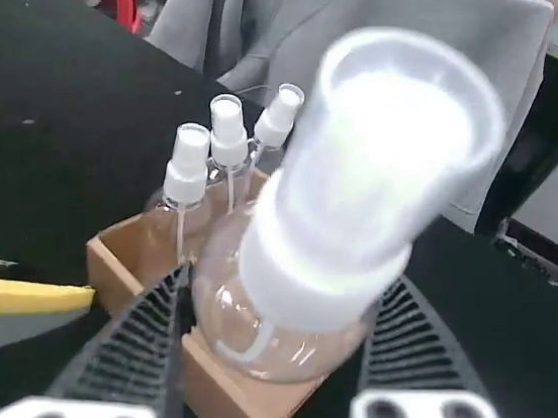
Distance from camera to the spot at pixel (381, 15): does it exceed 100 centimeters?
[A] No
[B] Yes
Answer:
A
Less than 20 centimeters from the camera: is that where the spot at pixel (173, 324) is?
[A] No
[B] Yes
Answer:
B
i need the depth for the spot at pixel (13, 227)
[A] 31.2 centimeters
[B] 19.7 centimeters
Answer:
A
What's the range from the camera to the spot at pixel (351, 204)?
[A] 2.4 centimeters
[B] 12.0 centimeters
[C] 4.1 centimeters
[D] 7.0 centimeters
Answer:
D
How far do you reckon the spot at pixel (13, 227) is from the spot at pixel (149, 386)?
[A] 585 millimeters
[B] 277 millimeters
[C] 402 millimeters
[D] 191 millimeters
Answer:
B
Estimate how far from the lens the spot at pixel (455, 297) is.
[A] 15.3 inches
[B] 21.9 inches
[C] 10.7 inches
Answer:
A
